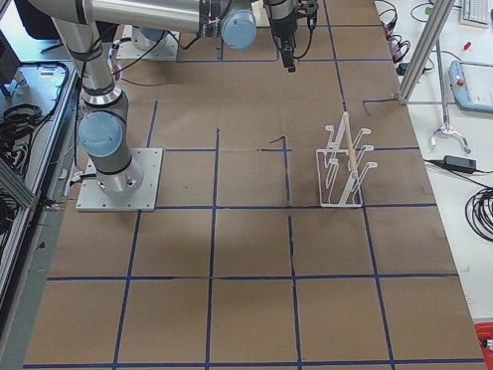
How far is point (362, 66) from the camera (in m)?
1.51
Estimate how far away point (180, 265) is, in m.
1.08
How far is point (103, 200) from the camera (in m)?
1.18
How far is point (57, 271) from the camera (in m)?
1.07
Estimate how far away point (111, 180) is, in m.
1.16
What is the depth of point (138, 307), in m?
1.02
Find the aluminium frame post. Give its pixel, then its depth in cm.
(440, 13), 110.4 cm
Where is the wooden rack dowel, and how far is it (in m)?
(354, 175), 1.029 m
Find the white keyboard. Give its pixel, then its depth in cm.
(474, 12), 176.8 cm
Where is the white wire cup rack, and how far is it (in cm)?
(340, 176), 122.5 cm
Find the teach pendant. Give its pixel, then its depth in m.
(480, 87), 1.519 m
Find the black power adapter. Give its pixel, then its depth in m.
(463, 164), 1.329 m
